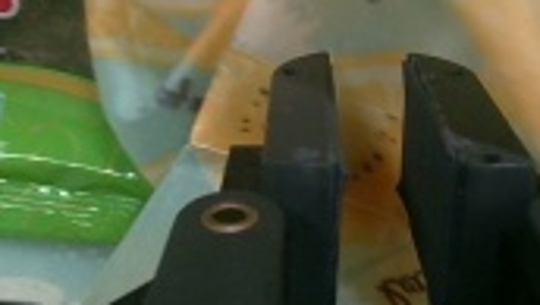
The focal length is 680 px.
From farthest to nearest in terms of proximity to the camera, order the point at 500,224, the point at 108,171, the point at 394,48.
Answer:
the point at 108,171 > the point at 394,48 > the point at 500,224

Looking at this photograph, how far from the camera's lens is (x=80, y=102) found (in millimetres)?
126

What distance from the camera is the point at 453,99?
0.274ft

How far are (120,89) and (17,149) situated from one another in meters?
0.03

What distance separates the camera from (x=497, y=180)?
7.1cm

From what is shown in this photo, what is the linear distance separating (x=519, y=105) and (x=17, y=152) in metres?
0.09

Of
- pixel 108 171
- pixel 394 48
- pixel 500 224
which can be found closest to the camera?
pixel 500 224

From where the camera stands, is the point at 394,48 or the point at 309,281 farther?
the point at 394,48

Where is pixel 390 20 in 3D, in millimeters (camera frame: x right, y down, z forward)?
(17, -19, 94)

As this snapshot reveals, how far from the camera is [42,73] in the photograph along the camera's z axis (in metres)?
0.13

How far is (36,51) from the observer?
0.13 meters

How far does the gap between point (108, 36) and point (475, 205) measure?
0.234 ft

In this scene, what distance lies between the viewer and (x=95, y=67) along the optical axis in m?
0.12

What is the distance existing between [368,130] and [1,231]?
0.247 feet

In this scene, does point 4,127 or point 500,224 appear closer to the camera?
point 500,224

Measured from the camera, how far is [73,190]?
0.13 meters

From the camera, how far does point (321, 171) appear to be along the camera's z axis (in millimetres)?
73

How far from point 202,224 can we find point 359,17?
4.1cm

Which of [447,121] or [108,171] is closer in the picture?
[447,121]

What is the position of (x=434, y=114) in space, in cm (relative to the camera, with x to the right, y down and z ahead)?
(2.0, -0.5, 8.1)

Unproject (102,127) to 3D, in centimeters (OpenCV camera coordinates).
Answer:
(-3.0, -0.5, 12.4)

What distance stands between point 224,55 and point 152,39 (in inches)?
0.62

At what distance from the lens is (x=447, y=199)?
74mm
